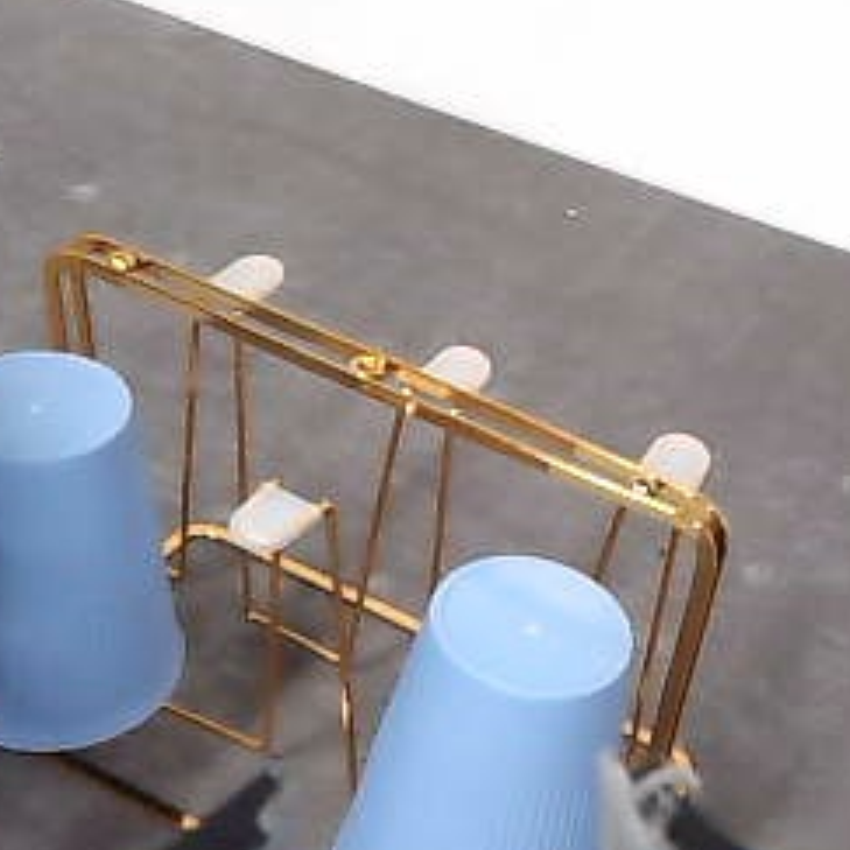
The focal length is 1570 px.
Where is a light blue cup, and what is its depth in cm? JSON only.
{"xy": [57, 641], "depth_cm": 46.9}
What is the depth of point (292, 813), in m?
0.54
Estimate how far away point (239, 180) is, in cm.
82.3
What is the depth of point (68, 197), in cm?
79.4
